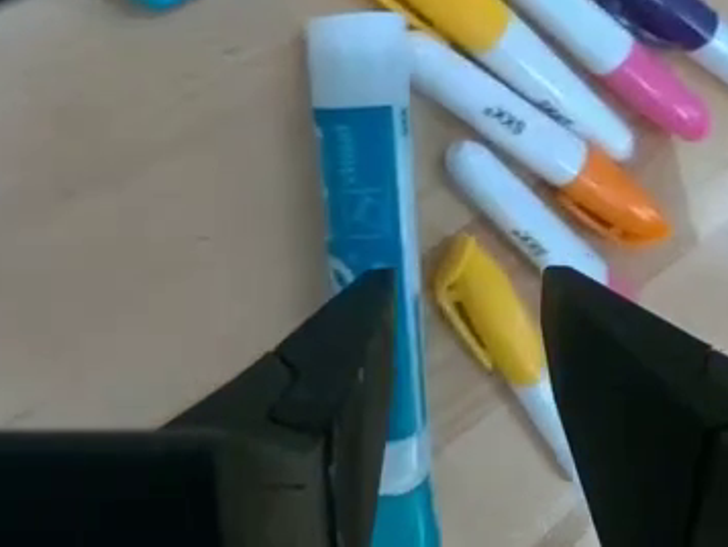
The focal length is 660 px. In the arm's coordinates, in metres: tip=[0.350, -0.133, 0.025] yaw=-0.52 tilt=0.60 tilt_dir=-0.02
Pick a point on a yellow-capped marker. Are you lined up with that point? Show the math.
Yellow-capped marker: pixel (488, 309)
Spot straight below the gripper: (377, 265)
Error right in the image ≈ 0.023 m
Error up in the image ≈ -0.011 m
Image right, in the arm's axes = (cos(yaw), sin(yaw)) = (cos(-0.52), sin(-0.52)) = (0.868, -0.497)
Image up, in the arm's axes = (-sin(yaw), cos(yaw)) = (0.497, 0.868)
Move = error right × image right + error up × image up = 0.023 × (0.868, -0.497) + (-0.011) × (0.497, 0.868) = (0.014, -0.021) m
Goal = tip + move = (0.350, -0.133) + (0.014, -0.021) = (0.364, -0.154) m
Distance to move = √(0.014² + (-0.021)²) = 0.025 m
Lined up (within 0.02 m)? 0.025 ≥ 0.02, so no
